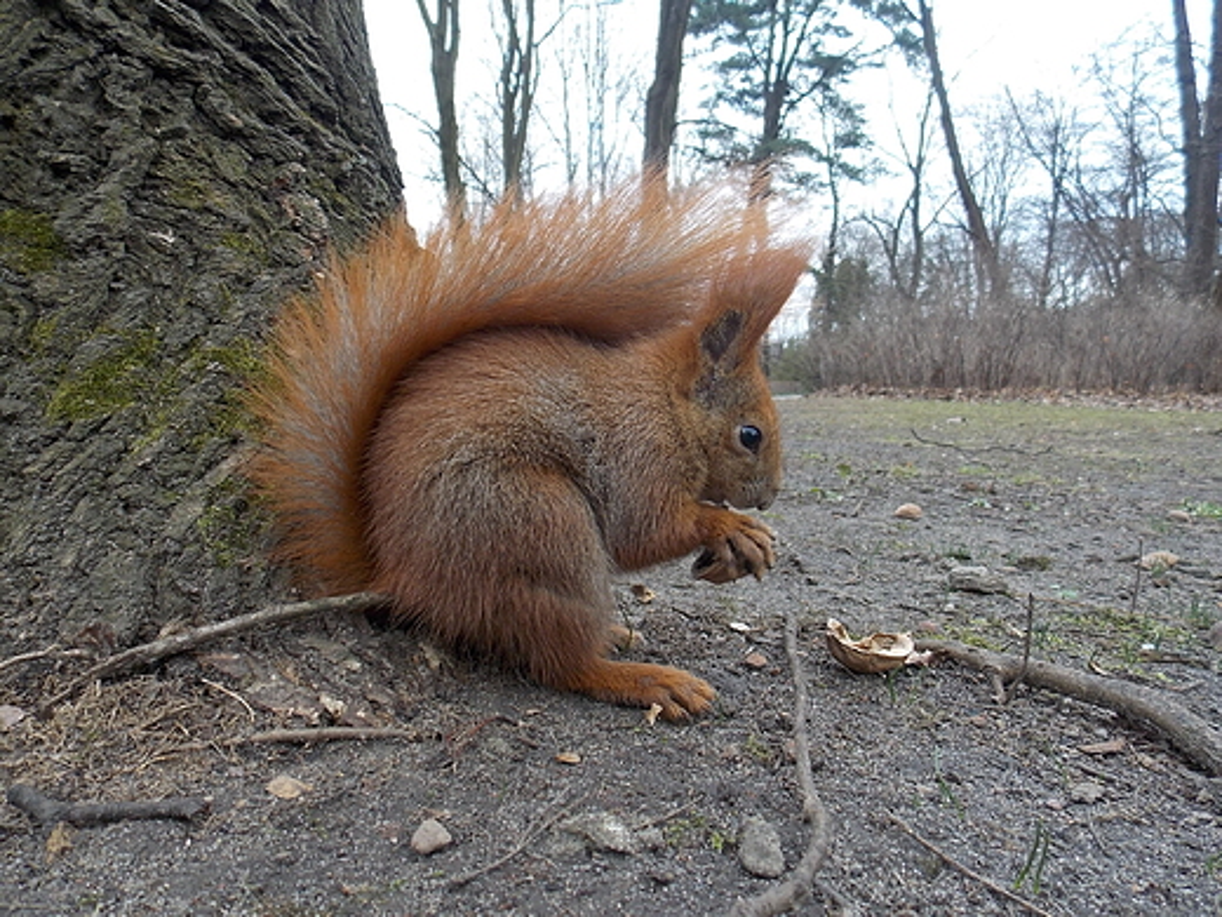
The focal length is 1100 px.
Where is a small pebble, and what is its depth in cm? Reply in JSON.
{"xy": [602, 833], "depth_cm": 30.5}
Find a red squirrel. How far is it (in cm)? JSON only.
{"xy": [534, 424], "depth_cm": 40.0}
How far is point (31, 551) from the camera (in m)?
0.347
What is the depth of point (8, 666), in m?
0.335
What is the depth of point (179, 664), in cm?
35.1
